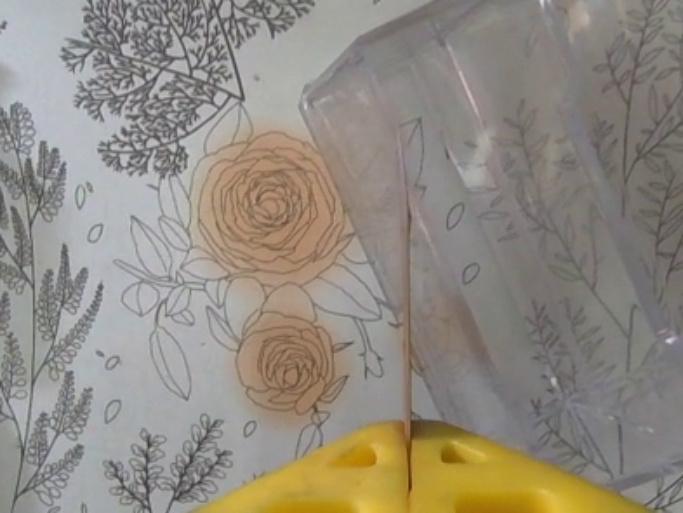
### How far away from the viewer does pixel (159, 275) sit?
In this image, the depth of pixel (159, 275) is roughly 18.4cm.

### What is the Euclidean distance between pixel (350, 65) and pixel (490, 346)?
Taking depth into account, pixel (350, 65) and pixel (490, 346) are 8.2cm apart.

### Which has the larger depth value, pixel (296, 505) or pixel (40, 246)?
Comparing pixel (296, 505) with pixel (40, 246), the object at greater depth is pixel (40, 246).

### What's the camera's distance to pixel (303, 315)?
Pixel (303, 315) sits 18.3cm from the camera.

### Camera distance of pixel (350, 65)?
Seen from the camera, pixel (350, 65) lies at a depth of 17.2cm.

